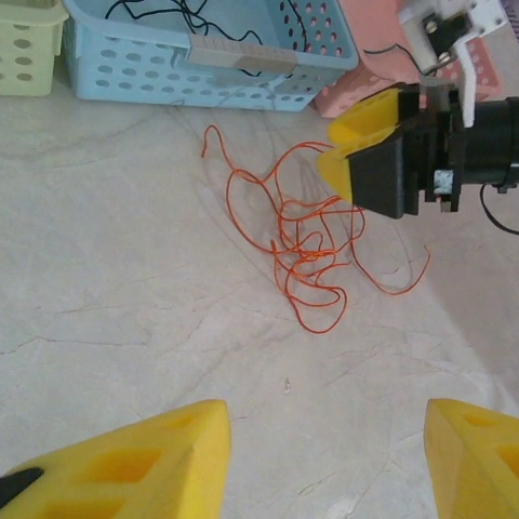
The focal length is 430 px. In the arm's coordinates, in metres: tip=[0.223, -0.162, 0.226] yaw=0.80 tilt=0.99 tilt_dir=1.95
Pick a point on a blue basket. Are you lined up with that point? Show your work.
Blue basket: pixel (121, 58)
Where the gripper would land if lowered straight down: (141, 438)
Gap right in the picture ≈ -0.058 m
Gap up in the picture ≈ 0.218 m
Picture right, in the arm's axes = (cos(yaw), sin(yaw)) = (cos(0.80), sin(0.80)) = (0.697, 0.717)
Picture up, in the arm's axes = (-sin(yaw), cos(yaw)) = (-0.717, 0.697)
Move = gap right × picture right + gap up × picture up = -0.058 × (0.697, 0.717) + 0.218 × (-0.717, 0.697) = (-0.197, 0.110) m
Target = tip + move = (0.223, -0.162) + (-0.197, 0.110) = (0.026, -0.052) m
Distance to move = √((-0.197)² + 0.110²) = 0.226 m
Lined up (within 0.02 m)? 0.226 ≥ 0.02, so no
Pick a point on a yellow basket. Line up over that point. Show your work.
Yellow basket: pixel (23, 29)
Where the gripper would land if lowered straight down: (141, 438)
Gap right in the picture ≈ -0.105 m
Gap up in the picture ≈ 0.199 m
Picture right, in the arm's axes = (cos(yaw), sin(yaw)) = (cos(0.80), sin(0.80)) = (0.697, 0.717)
Picture up, in the arm's axes = (-sin(yaw), cos(yaw)) = (-0.717, 0.697)
Move = gap right × picture right + gap up × picture up = -0.105 × (0.697, 0.717) + 0.199 × (-0.717, 0.697) = (-0.216, 0.063) m
Target = tip + move = (0.223, -0.162) + (-0.216, 0.063) = (0.007, -0.099) m
Distance to move = √((-0.216)² + 0.063²) = 0.225 m
Lined up before the move (within 0.02 m)? 0.225 ≥ 0.02, so no
